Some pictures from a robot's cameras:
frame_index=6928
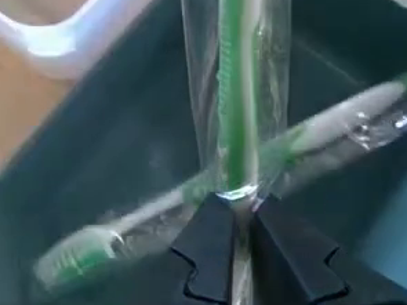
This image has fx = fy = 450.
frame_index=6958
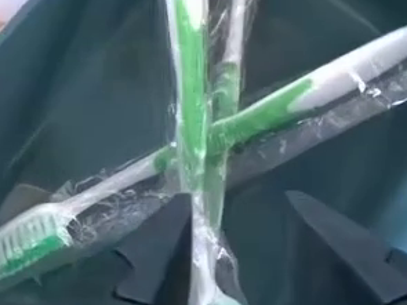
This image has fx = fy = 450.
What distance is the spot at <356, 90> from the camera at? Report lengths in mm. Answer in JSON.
{"answer_mm": 154}
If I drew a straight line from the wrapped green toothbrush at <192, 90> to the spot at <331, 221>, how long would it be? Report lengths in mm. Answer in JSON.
{"answer_mm": 63}
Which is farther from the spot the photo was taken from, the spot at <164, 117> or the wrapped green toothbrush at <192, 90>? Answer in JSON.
{"answer": "spot at <164, 117>"}
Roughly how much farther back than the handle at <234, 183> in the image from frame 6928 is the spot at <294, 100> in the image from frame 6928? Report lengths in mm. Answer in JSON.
{"answer_mm": 127}
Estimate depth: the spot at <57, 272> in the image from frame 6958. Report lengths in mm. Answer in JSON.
{"answer_mm": 149}
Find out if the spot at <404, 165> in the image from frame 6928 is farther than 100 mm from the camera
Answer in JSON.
{"answer": true}
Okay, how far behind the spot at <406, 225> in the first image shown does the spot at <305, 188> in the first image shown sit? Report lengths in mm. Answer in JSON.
{"answer_mm": 34}
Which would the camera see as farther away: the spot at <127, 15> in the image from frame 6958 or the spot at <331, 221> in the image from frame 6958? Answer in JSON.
{"answer": "spot at <127, 15> in the image from frame 6958"}
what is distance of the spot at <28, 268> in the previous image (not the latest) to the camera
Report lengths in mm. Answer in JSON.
{"answer_mm": 180}
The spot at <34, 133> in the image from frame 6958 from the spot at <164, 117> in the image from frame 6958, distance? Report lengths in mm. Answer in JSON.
{"answer_mm": 47}
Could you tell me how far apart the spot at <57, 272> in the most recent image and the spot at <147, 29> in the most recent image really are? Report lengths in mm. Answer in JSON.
{"answer_mm": 95}
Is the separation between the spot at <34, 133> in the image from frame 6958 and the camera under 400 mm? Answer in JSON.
{"answer": true}
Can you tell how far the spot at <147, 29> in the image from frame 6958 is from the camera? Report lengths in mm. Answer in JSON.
{"answer_mm": 173}
